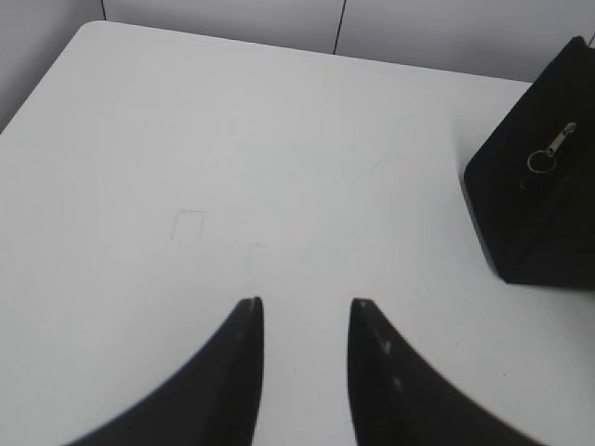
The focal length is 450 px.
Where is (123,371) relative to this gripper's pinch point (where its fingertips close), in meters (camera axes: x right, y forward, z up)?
(-0.126, 0.201, -0.080)

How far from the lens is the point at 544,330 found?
1.272 feet

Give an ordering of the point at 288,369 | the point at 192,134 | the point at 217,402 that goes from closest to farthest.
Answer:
1. the point at 217,402
2. the point at 288,369
3. the point at 192,134

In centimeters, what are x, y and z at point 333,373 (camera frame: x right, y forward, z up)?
(2.4, 33.8, -12.0)

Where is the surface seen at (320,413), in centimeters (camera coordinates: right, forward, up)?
(1.4, 31.7, -14.1)

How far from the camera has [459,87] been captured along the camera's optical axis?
634mm

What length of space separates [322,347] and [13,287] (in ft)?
0.787

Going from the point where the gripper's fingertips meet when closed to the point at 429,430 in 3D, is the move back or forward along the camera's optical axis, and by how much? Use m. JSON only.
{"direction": "back", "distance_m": 0.055}

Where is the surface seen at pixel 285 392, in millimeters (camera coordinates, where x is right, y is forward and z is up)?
(-10, 324, -129)

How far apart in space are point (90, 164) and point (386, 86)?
15.06 inches

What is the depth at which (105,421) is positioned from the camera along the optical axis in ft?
0.982

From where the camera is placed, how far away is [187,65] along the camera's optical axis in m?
0.587

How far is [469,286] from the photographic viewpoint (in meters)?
0.407

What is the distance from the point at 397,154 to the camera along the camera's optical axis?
1.706ft

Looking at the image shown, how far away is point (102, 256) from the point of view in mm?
379

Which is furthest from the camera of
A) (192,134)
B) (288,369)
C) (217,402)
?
(192,134)

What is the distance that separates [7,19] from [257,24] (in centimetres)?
32.8

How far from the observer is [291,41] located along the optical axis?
0.709 m

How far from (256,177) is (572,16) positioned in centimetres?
57.7

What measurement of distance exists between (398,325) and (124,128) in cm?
34.2

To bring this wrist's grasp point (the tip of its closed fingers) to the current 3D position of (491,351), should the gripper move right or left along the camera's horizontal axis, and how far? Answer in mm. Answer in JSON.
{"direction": "right", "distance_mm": 151}

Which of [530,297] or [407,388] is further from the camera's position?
[530,297]

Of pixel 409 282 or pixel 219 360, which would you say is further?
pixel 409 282

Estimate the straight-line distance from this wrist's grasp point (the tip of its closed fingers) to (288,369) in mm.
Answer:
232

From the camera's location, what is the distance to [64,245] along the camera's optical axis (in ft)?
1.249

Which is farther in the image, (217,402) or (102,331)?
(102,331)

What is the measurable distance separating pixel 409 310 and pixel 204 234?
0.623 feet
